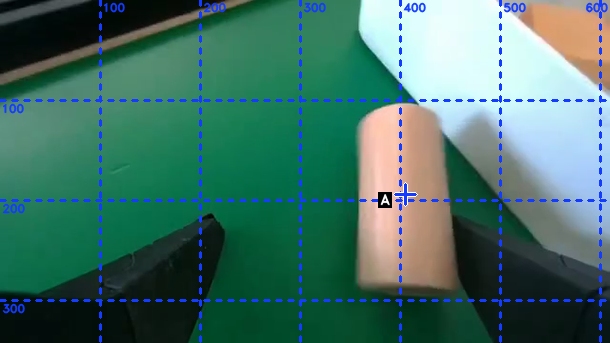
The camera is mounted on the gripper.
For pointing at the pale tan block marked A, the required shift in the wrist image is up.
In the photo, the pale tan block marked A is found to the right of the gripper.
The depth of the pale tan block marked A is 4 inches.
